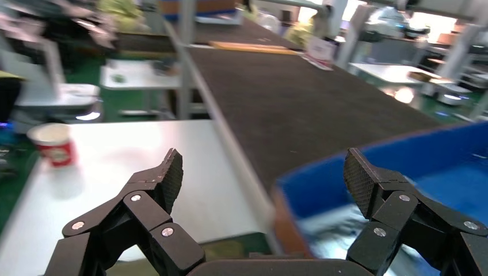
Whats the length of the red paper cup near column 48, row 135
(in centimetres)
About 11.6 cm.

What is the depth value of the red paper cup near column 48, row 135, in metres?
The camera is 0.641 m from the red paper cup near column 48, row 135.

